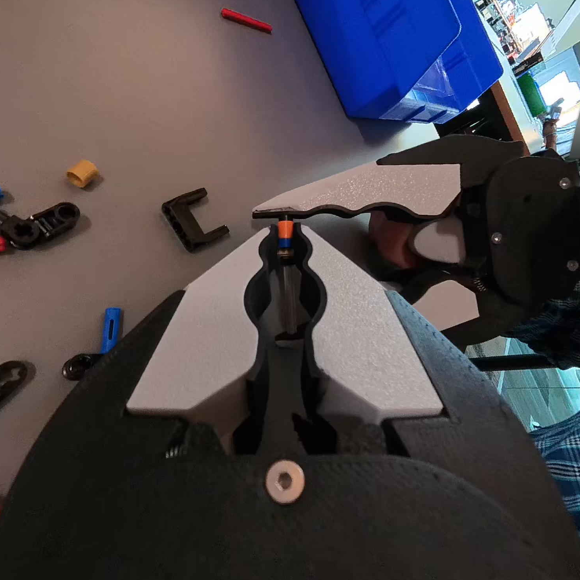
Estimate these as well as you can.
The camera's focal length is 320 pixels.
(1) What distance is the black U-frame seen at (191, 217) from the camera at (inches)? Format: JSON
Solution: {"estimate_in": 5.5}
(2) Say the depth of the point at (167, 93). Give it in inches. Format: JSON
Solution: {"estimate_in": 6.0}
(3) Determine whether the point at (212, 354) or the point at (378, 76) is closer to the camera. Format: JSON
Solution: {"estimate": "point at (212, 354)"}
